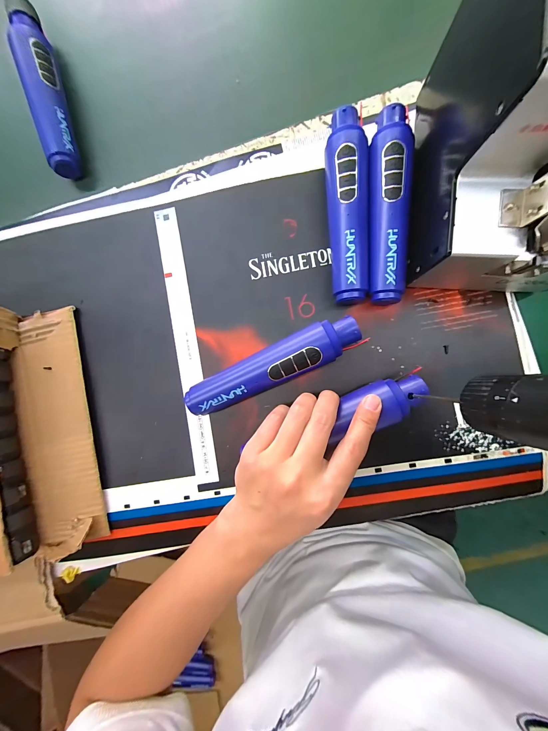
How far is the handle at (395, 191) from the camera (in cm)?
24.8
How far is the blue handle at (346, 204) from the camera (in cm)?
25.1
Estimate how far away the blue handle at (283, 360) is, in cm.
25.7
